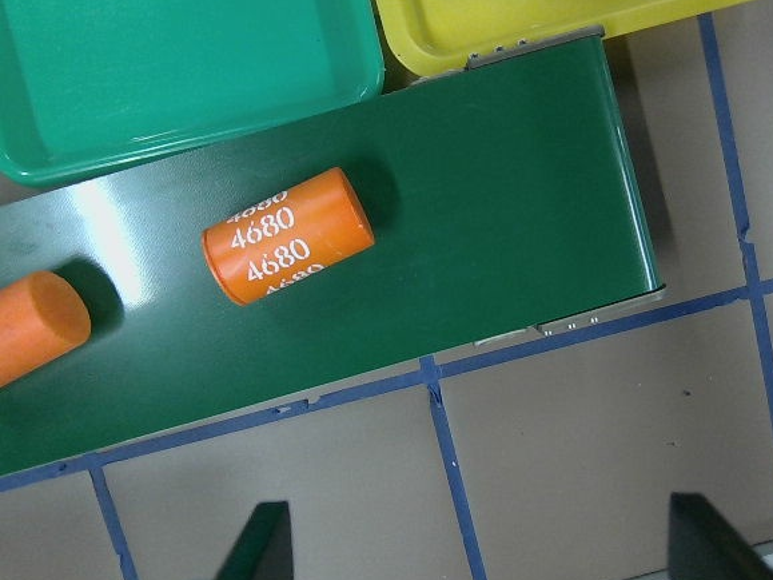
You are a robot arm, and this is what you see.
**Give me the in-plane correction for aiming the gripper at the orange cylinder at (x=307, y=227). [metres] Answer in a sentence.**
In its own frame, the gripper should go toward the orange cylinder at (x=307, y=227) by 0.076 m to the left and 0.070 m up.

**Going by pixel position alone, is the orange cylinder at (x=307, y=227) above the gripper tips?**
Yes.

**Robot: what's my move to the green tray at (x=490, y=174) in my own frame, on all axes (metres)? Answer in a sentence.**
I can touch the green tray at (x=490, y=174) with my fingertips by moving 0.022 m to the right, 0.100 m up and 0.204 m forward.

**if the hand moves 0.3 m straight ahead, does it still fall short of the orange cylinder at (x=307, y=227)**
no

